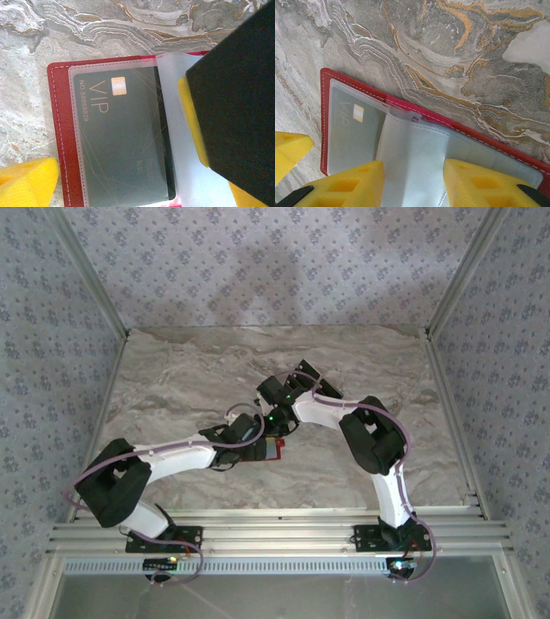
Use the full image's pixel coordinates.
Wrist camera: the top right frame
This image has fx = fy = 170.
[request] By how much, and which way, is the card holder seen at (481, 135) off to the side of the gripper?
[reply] 3.3 centimeters to the right
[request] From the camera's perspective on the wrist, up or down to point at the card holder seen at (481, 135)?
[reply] Up
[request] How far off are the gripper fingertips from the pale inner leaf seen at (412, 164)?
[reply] 0.5 centimeters
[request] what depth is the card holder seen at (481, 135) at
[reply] 8.4 centimeters
